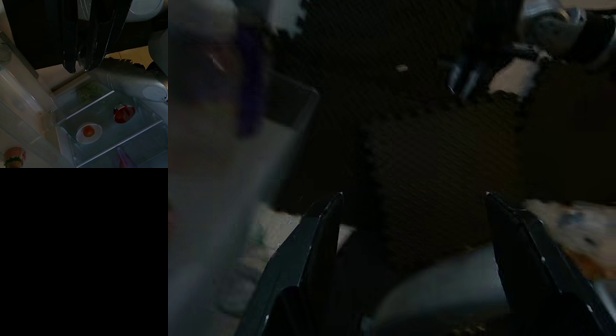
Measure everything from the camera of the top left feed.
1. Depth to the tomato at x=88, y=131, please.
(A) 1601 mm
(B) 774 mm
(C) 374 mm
B
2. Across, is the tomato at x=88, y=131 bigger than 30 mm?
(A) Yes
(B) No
A
